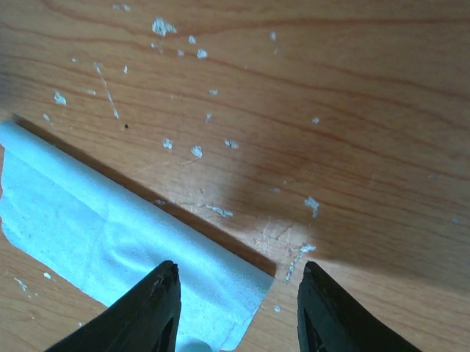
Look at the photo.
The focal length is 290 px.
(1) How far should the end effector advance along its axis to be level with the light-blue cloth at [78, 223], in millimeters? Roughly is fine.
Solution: Approximately 40 mm.
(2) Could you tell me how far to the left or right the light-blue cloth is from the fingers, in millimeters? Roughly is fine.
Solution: 77 mm left or so.
